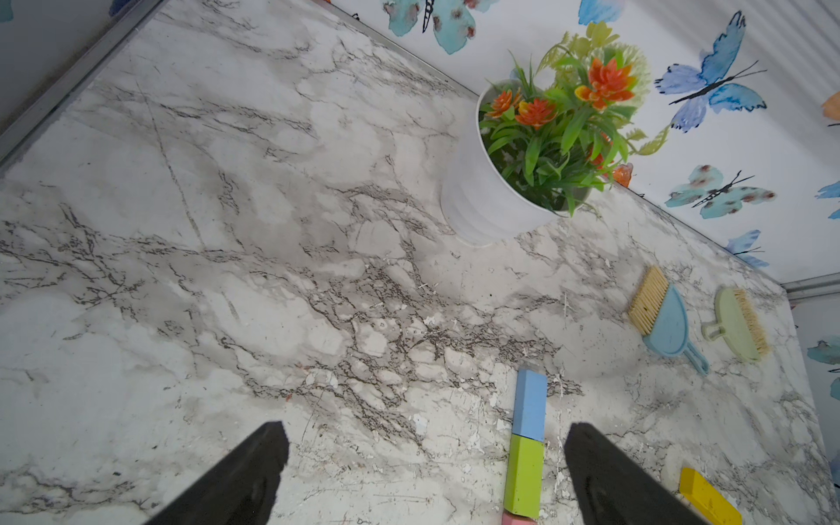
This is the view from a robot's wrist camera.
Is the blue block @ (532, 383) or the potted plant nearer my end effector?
potted plant
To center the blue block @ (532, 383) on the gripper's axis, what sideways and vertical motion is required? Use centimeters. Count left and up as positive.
(-11.2, -15.1)
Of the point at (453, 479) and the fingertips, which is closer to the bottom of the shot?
the point at (453, 479)
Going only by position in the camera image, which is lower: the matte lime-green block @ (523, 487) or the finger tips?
the matte lime-green block @ (523, 487)
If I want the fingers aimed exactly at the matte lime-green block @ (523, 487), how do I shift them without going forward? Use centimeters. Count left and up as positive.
(-9.2, -20.4)
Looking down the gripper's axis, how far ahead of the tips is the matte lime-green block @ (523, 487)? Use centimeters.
9.4
